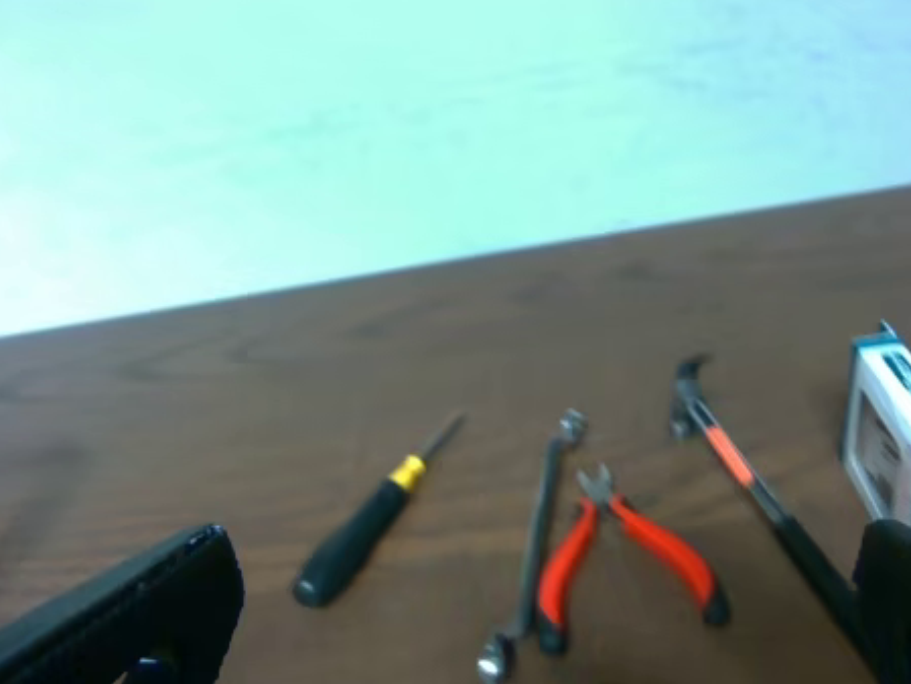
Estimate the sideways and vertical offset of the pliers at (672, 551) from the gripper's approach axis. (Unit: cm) Right 6.3 cm, down 14.5 cm
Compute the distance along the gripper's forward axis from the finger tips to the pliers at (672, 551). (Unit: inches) About 6.4 in
